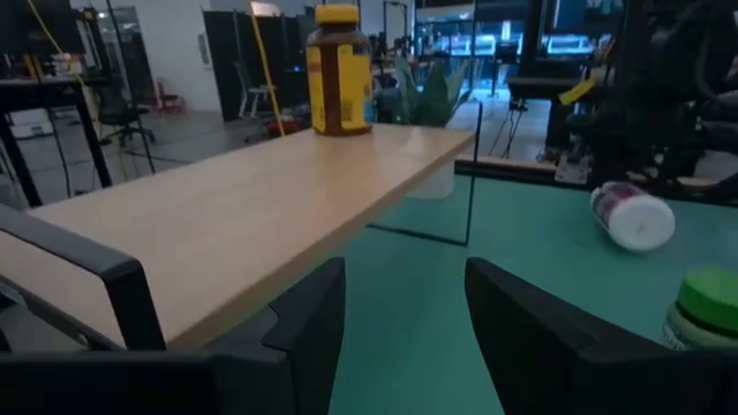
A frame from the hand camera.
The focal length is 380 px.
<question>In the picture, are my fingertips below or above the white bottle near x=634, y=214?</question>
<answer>below</answer>
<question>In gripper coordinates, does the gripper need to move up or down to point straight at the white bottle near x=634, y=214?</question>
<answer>down</answer>
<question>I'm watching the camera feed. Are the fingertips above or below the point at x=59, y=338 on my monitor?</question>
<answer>above</answer>
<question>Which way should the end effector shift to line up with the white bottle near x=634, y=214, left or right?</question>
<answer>right</answer>
